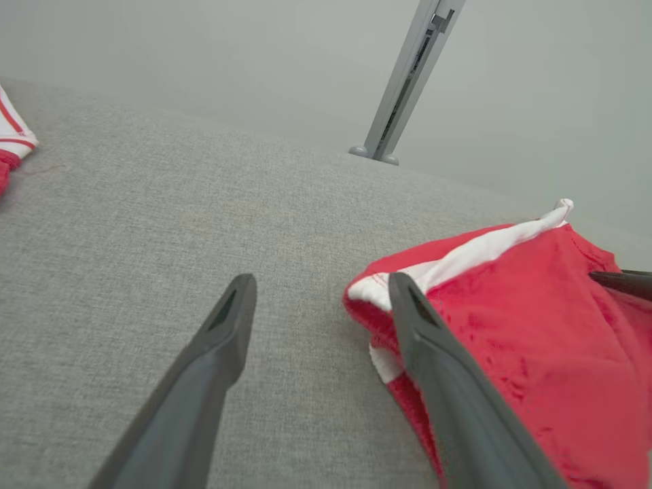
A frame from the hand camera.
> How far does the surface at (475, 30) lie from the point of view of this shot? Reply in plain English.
Depth: 22.8 inches.
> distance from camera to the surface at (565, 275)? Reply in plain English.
The surface at (565, 275) sits about 9.9 inches away.
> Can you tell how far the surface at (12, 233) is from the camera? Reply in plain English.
The depth is 6.4 inches.
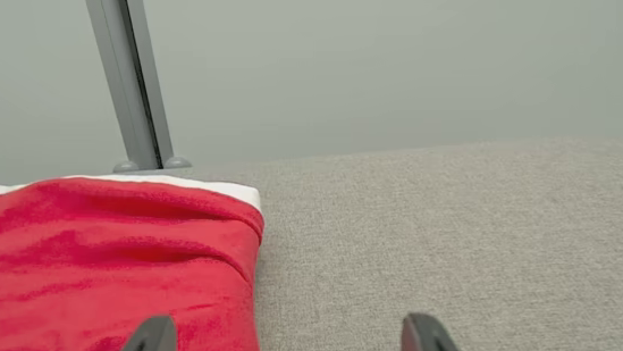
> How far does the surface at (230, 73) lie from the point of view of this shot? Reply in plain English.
Depth: 30.2 inches.
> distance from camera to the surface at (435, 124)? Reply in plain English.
The surface at (435, 124) sits about 32.2 inches away.
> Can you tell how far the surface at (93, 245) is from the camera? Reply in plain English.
The depth is 9.6 inches.
